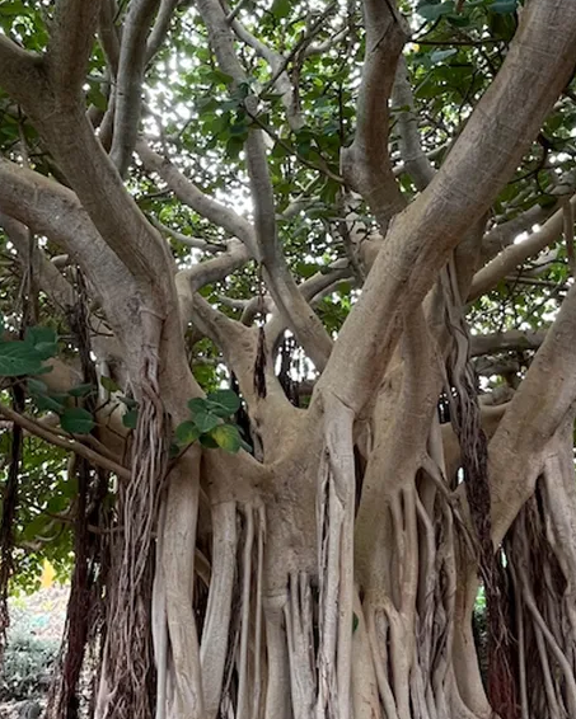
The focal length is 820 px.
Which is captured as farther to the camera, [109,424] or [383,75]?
[109,424]

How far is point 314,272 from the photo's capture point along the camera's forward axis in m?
4.96

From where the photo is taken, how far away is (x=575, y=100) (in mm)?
2463

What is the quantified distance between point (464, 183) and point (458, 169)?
1.7 inches

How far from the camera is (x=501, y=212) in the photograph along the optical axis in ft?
13.4

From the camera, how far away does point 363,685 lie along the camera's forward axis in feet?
9.84

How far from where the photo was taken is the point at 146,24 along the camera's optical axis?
224 cm

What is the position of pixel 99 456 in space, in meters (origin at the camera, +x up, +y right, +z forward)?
(-0.30, -0.60, 2.64)

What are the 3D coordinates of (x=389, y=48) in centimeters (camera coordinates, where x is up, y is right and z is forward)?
(94, 31, 239)

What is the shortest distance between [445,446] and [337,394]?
40.2 inches

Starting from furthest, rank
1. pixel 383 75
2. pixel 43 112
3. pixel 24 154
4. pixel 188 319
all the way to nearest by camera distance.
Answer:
pixel 188 319
pixel 24 154
pixel 383 75
pixel 43 112

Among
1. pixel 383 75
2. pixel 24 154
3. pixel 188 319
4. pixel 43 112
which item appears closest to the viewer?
pixel 43 112

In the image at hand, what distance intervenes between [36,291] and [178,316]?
656 mm

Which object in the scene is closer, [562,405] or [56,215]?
[56,215]

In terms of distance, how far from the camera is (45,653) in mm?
9495

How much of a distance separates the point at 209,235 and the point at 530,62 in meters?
3.23

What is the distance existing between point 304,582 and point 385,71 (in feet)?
6.05

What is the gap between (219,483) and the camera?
125 inches

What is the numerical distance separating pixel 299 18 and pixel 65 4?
2639 mm

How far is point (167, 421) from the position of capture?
8.97 feet

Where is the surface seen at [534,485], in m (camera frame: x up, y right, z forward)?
(-0.54, 1.08, 3.63)

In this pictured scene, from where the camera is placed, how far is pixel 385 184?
295cm
